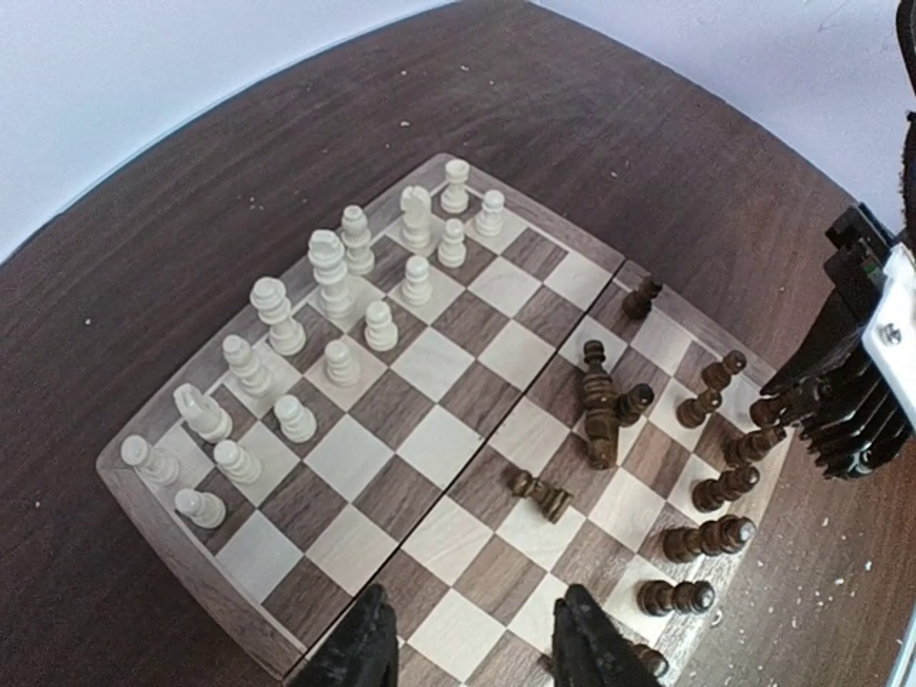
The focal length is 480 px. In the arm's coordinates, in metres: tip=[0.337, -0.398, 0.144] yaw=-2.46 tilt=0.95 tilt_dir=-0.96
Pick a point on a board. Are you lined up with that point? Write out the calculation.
Board: at (395, 500)
Where the gripper would land if lowered straight down: (451, 607)
Gap right in the picture ≈ -0.025 m
Gap up in the picture ≈ 0.046 m
Picture right, in the arm's axes = (cos(yaw), sin(yaw)) = (cos(-2.46), sin(-2.46)) = (-0.777, -0.630)
Picture up, in the arm's axes = (-sin(yaw), cos(yaw)) = (0.630, -0.777)
Move = gap right × picture right + gap up × picture up = -0.025 × (-0.777, -0.630) + 0.046 × (0.630, -0.777) = (0.048, -0.020) m
Target = tip + move = (0.337, -0.398) + (0.048, -0.020) = (0.385, -0.418) m
Distance to move = √(0.048² + (-0.020)²) = 0.052 m
Lined up (within 0.02 m)? 0.052 ≥ 0.02, so no
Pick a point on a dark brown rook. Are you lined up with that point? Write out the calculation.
Dark brown rook: at (726, 536)
Where the gripper would land if lowered straight down: (451, 607)
Gap right in the picture ≈ 0.103 m
Gap up in the picture ≈ 0.021 m
Picture right, in the arm's axes = (cos(yaw), sin(yaw)) = (cos(-2.46), sin(-2.46)) = (-0.777, -0.630)
Picture up, in the arm's axes = (-sin(yaw), cos(yaw)) = (0.630, -0.777)
Move = gap right × picture right + gap up × picture up = 0.103 × (-0.777, -0.630) + 0.021 × (0.630, -0.777) = (-0.067, -0.081) m
Target = tip + move = (0.337, -0.398) + (-0.067, -0.081) = (0.270, -0.479) m
Distance to move = √((-0.067)² + (-0.081)²) = 0.105 m
Lined up (within 0.02 m)? 0.105 ≥ 0.02, so no
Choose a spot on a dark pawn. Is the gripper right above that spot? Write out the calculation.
Dark pawn: at (710, 494)
Where the gripper would land if lowered straight down: (451, 607)
Gap right in the picture ≈ 0.121 m
Gap up in the picture ≈ 0.046 m
Picture right, in the arm's axes = (cos(yaw), sin(yaw)) = (cos(-2.46), sin(-2.46)) = (-0.777, -0.630)
Picture up, in the arm's axes = (-sin(yaw), cos(yaw)) = (0.630, -0.777)
Move = gap right × picture right + gap up × picture up = 0.121 × (-0.777, -0.630) + 0.046 × (0.630, -0.777) = (-0.065, -0.112) m
Target = tip + move = (0.337, -0.398) + (-0.065, -0.112) = (0.272, -0.510) m
Distance to move = √((-0.065)² + (-0.112)²) = 0.129 m
Lined up (within 0.02 m)? 0.129 ≥ 0.02, so no
